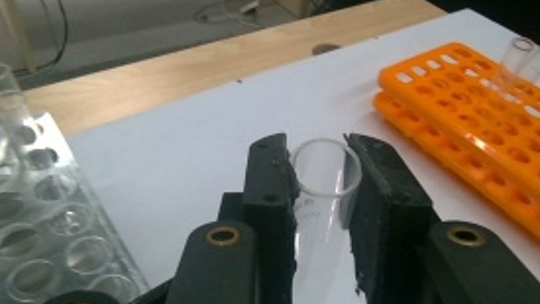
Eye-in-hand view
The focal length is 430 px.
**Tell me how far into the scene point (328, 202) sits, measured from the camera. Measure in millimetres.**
about 98 millimetres

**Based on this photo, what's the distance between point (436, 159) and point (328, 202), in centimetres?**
about 30.3 centimetres

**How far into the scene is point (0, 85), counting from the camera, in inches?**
about 8.3 inches

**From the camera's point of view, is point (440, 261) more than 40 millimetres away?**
yes

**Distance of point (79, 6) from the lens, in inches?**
about 73.5 inches

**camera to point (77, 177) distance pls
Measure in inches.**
about 8.7 inches

